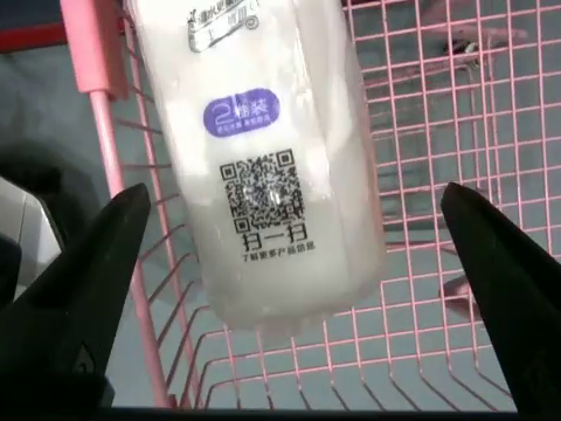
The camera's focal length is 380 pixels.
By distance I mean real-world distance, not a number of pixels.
**Please estimate how far the spot at <130, 324> lies from the spot at <33, 268>. Use a full sentence.**
The spot at <130, 324> and the spot at <33, 268> are 30.8cm apart.

**In three-dimensional space, how far apart are the spot at <21, 45> and the spot at <69, 198>? Use a full sentence.**
As the crow flies, the spot at <21, 45> to the spot at <69, 198> is 34.4cm.

**How far away from the viewer does the spot at <33, 268> sit? Use a full sentence.**
The distance between the camera and the spot at <33, 268> comes out to 64.9cm.

**In three-dimensional space, how far apart are the spot at <30, 102> and the spot at <57, 20>? Use a full sentence.**
As the crow flies, the spot at <30, 102> to the spot at <57, 20> is 21.4cm.

**Between the spot at <69, 198> and the spot at <14, 241>, what's closest to the camera? Use a full sentence.**
Of the spot at <14, 241> and the spot at <69, 198>, the one nearer the lens is the spot at <14, 241>.

**The spot at <57, 20> vs the spot at <30, 102>: is the first one nearer the camera? Return a boolean.**
True

